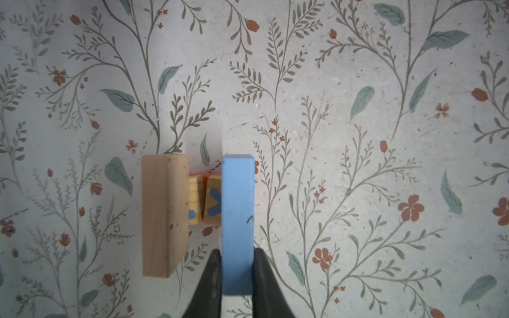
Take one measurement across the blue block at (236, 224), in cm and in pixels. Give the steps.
Actual size ≈ 1.4 cm
Opposite edges: (221, 224), (254, 225)
Size in the image = √((254 - 221)² + (225 - 224)²) = 33 px
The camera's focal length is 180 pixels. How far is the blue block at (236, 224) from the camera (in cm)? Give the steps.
Distance from the camera = focal length · actual size / size in the image = 180 · 1.4 / 33 = 7.6 cm
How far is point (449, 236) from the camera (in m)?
0.13
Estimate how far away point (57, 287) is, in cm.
16.7
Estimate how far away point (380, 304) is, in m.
0.14
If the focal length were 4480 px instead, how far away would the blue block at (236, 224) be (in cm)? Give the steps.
Distance from the camera = focal length · actual size / size in the image = 4480 · 1.4 / 33 = 190.1 cm
